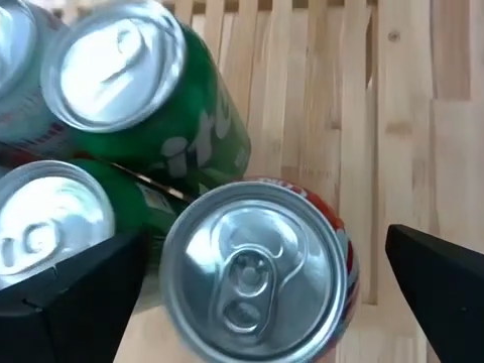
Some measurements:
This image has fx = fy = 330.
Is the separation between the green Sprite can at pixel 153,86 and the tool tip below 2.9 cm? no
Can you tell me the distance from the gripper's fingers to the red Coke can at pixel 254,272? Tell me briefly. The distance from the fingertips to the red Coke can at pixel 254,272 is 2.1 cm.
